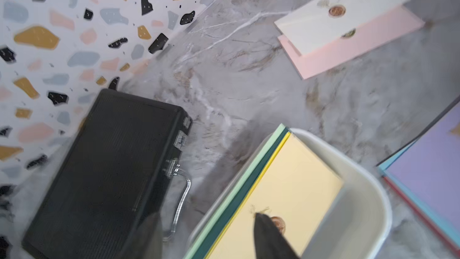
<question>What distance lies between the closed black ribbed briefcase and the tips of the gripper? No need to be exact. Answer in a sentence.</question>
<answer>The distance from the fingertips to the closed black ribbed briefcase is 31 centimetres.</answer>
